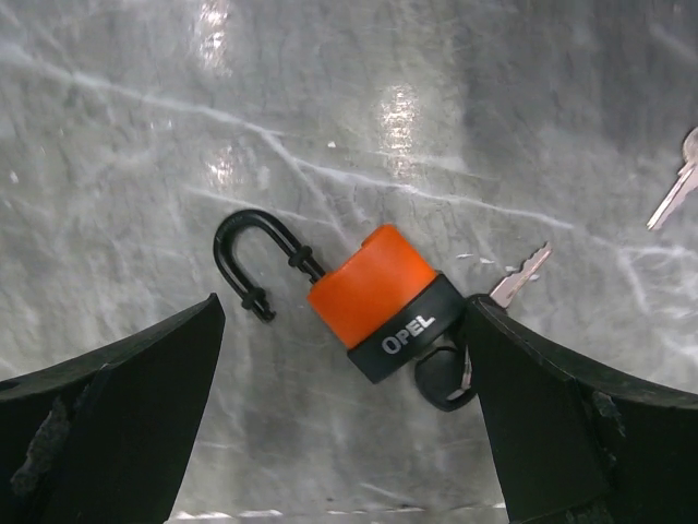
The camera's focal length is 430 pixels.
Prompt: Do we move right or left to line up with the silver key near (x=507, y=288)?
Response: right

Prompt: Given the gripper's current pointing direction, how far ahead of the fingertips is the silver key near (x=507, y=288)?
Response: 2.0 centimetres

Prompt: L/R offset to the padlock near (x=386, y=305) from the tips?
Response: right: 1.6 centimetres

